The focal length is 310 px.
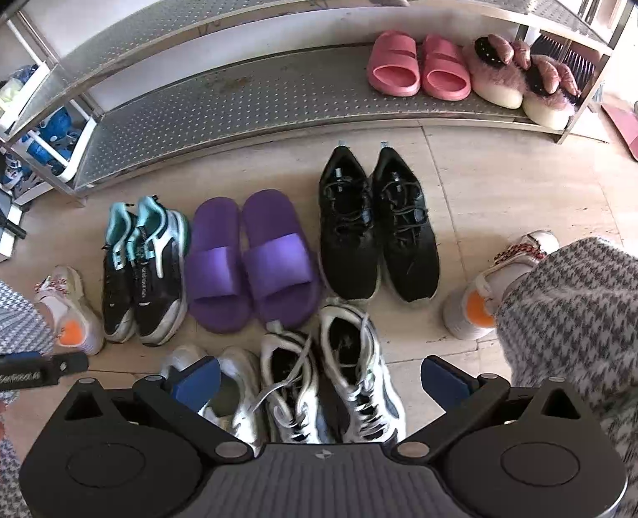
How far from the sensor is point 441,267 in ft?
1.584

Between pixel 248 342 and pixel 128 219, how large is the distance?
0.323 m

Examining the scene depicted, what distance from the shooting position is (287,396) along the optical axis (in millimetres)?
352

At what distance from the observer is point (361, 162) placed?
0.575m

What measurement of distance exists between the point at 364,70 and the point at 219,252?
0.519m

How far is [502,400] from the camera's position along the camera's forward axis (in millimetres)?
68

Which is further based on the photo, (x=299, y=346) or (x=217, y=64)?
(x=217, y=64)

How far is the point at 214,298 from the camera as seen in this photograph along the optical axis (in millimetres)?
465

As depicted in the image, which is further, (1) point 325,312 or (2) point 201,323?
(2) point 201,323

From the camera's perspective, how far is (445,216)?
517 millimetres

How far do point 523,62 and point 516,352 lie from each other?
23.39 inches

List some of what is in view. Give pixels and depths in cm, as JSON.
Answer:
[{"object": "pink slides", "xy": [397, 59], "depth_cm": 52.8}, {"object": "shelf", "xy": [245, 100], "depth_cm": 60.6}]

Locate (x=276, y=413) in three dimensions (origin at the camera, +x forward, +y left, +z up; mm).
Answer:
(343, 53, -190)

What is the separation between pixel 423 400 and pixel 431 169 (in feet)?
1.377

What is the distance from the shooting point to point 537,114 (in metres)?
0.496

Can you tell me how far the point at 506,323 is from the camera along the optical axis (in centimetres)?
27.3

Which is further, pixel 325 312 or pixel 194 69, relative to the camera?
pixel 194 69

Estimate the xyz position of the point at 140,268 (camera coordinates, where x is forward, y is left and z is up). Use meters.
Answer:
(0.455, 0.300, -0.011)
